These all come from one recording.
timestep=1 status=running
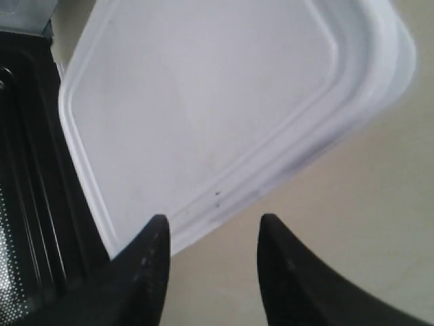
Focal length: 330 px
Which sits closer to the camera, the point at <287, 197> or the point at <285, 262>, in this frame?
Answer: Looks like the point at <285, 262>.
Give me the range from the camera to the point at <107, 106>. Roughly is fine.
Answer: It's about 8 in away.
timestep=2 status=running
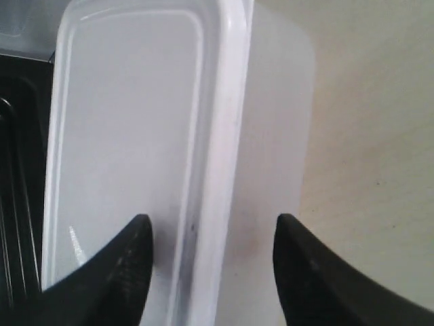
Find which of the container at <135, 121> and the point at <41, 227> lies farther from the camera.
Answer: The point at <41, 227> is further away.
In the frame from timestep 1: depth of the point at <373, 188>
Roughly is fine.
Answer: Approximately 6 in.
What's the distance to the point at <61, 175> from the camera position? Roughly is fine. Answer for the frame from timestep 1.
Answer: About 12 in from the camera.
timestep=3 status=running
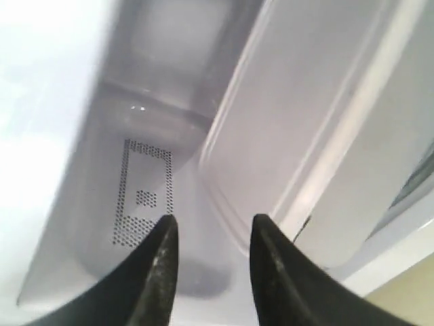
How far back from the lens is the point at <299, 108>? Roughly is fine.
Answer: It's about 8 in away.
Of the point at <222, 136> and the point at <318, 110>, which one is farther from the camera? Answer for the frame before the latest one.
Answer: The point at <318, 110> is the more distant one.
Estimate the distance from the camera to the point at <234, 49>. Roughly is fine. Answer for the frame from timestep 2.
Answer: About 4 in from the camera.
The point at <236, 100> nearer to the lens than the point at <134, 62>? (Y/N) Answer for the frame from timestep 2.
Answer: Y
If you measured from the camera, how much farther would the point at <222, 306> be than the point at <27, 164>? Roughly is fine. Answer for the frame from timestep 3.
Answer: That's about 6 in.
